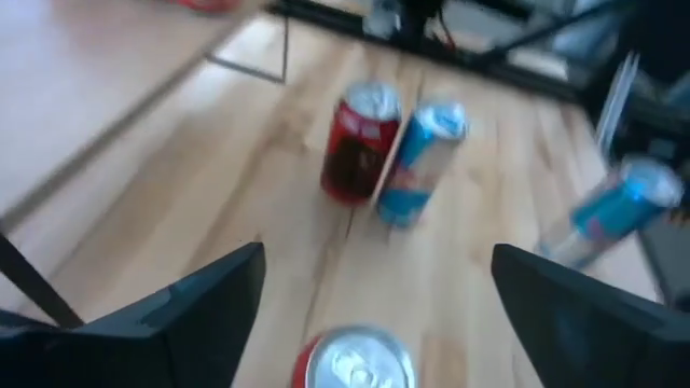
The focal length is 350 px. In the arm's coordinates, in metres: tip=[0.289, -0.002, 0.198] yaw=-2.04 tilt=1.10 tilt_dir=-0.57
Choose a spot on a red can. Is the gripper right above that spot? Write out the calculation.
Red can: pixel (353, 364)
Spot straight below the gripper: (333, 351)
Offset right in the picture ≈ 0.010 m
Offset up in the picture ≈ -0.006 m
Picture right, in the arm's axes = (cos(yaw), sin(yaw)) = (cos(-2.04), sin(-2.04)) = (-0.452, -0.892)
Picture up, in the arm's axes = (-sin(yaw), cos(yaw)) = (0.892, -0.452)
Move = offset right × picture right + offset up × picture up = 0.010 × (-0.452, -0.892) + (-0.006) × (0.892, -0.452) = (-0.010, -0.006) m
New position = tip + move = (0.289, -0.002) + (-0.010, -0.006) = (0.279, -0.008) m
Length of the move = √((-0.010)² + (-0.006)²) = 0.012 m
Lined up (within 0.02 m)? 0.012 < 0.02, so yes
